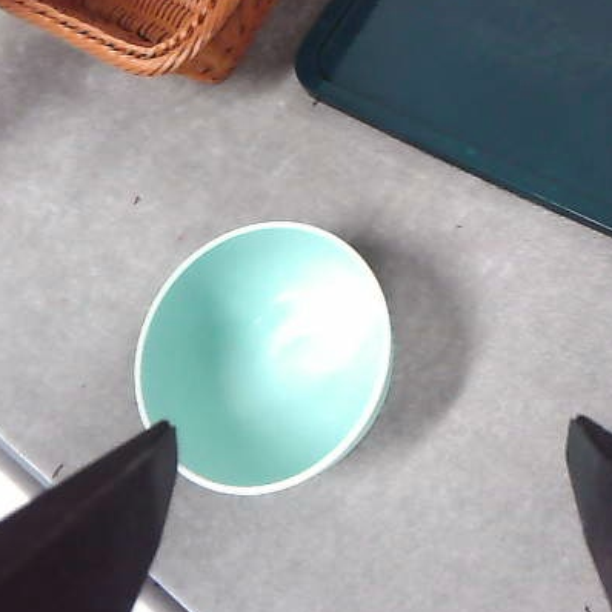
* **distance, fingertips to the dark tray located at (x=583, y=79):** 286 mm
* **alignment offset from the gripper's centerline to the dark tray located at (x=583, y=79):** right by 107 mm, up by 37 mm
